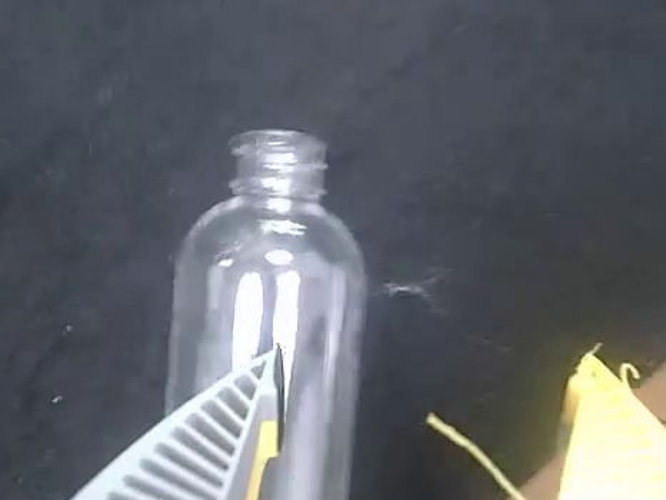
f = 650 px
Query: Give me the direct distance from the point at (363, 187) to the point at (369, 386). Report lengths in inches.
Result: roughly 2.2 inches
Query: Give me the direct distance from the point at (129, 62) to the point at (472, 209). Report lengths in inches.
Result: roughly 4.0 inches
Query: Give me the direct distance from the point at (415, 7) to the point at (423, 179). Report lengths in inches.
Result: roughly 1.9 inches
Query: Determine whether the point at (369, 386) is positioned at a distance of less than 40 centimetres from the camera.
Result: yes
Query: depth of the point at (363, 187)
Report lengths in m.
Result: roughly 0.181 metres
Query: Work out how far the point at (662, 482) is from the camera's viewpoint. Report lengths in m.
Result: roughly 0.091 metres
